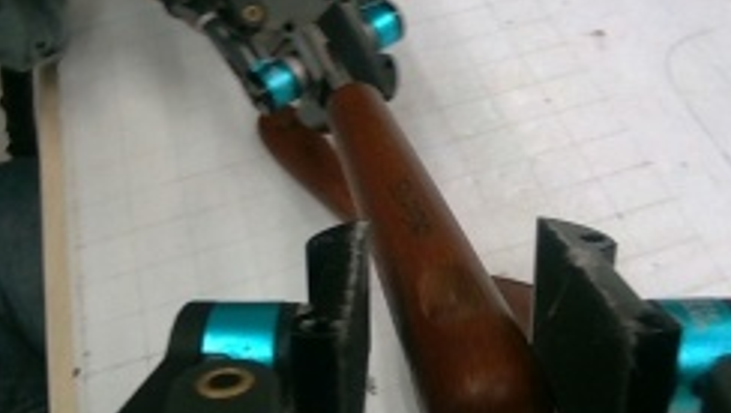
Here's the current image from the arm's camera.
<question>How much more remote from the camera is the spot at [247, 136] than the spot at [711, 199]? Round it.</question>
<answer>about 4 centimetres</answer>
<question>How much more remote from the camera is the spot at [244, 145] than the spot at [507, 282]? Round it.</question>
<answer>about 7 centimetres</answer>
<question>How much more remote from the camera is the spot at [175, 61] than the spot at [384, 339]? Round it.</question>
<answer>about 10 centimetres</answer>
<question>Please determine how far apart the spot at [384, 339] and the spot at [711, 199] are. Round it.</question>
<answer>about 14 centimetres</answer>
<question>From this vantage point, how far off is the spot at [325, 43]? Round it.</question>
<answer>about 24 centimetres</answer>
